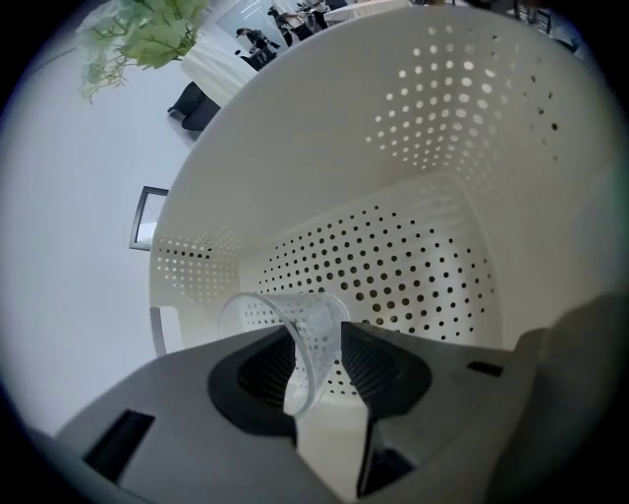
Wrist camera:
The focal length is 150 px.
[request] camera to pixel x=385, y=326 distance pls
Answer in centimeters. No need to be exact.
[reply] 17 centimeters.
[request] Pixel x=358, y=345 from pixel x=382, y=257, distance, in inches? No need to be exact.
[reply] 5 inches.
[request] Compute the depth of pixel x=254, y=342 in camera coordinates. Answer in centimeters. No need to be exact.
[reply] 7 centimeters.
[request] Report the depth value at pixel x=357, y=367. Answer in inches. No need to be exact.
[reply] 3 inches.
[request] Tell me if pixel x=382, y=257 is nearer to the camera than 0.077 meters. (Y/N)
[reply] N.
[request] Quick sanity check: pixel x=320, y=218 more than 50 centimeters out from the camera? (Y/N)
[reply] N.
